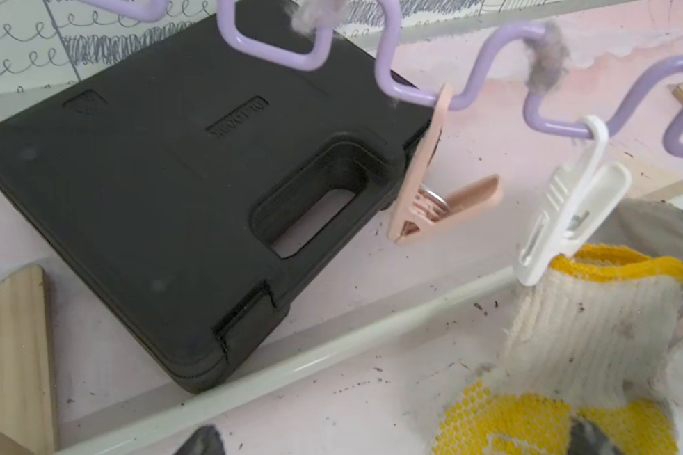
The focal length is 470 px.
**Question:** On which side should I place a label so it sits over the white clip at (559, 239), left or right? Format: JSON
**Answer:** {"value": "right"}

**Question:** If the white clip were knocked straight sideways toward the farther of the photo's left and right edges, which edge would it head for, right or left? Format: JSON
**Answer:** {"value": "left"}

